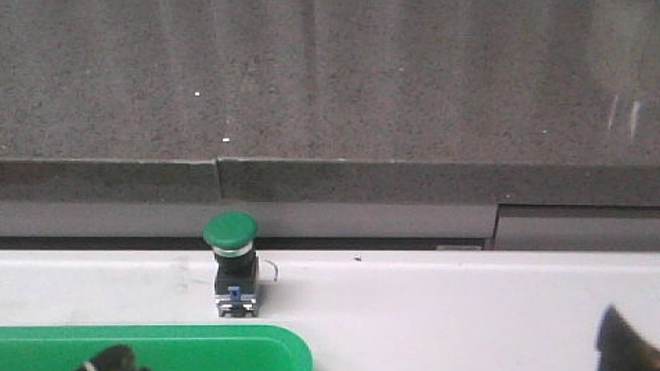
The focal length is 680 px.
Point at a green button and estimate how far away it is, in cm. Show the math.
Position in the image: (230, 231)
Endpoints: (204, 231), (256, 231)
Size in the image = 256 - 204 = 52 px
True size: about 3.7 cm
Distance from the camera = focal length * true size / size in the image = 680 * 3.7 / 52 = 48.4 cm
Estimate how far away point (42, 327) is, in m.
0.467
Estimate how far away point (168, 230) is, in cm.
57.8
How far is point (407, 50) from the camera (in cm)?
69.8
